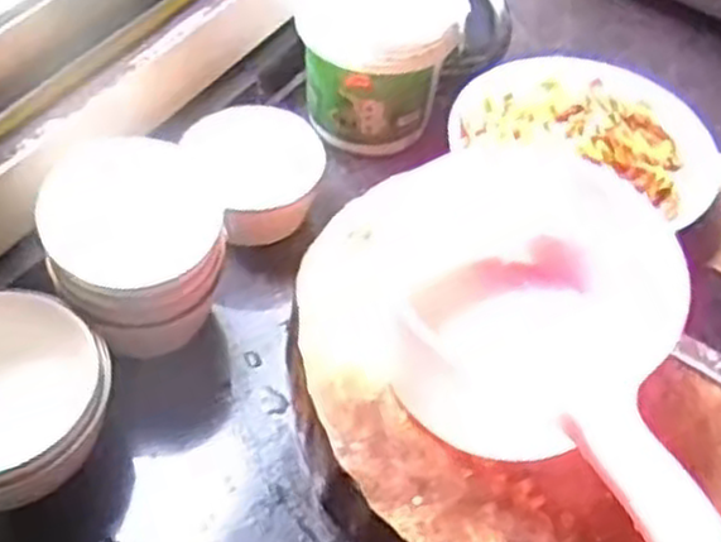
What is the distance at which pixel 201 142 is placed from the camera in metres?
0.650

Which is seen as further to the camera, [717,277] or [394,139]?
[394,139]

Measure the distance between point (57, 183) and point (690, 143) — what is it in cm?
44.9

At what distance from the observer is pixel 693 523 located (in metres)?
0.398

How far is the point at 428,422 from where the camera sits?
1.776ft

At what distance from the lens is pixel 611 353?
51.7 cm

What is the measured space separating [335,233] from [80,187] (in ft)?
0.548

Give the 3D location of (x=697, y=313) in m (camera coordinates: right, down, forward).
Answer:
(0.218, 0.028, 0.602)

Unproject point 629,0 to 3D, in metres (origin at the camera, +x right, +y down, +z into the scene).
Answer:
(0.277, -0.279, 0.956)

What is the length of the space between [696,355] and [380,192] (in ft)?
0.757

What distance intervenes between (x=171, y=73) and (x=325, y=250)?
196 millimetres

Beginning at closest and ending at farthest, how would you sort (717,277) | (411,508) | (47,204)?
(411,508)
(47,204)
(717,277)

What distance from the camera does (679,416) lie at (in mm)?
569

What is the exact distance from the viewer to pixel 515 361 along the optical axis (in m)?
0.547

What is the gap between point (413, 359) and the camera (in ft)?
1.860

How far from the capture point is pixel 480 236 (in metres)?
0.619

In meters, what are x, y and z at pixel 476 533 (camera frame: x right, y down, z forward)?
(0.063, 0.143, 0.507)

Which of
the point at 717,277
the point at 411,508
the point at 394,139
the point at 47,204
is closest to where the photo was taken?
the point at 411,508

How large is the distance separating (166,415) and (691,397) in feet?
1.135

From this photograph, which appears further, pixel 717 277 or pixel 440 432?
pixel 717 277

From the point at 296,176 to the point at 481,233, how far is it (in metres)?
0.147

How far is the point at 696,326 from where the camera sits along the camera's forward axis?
23.58 inches
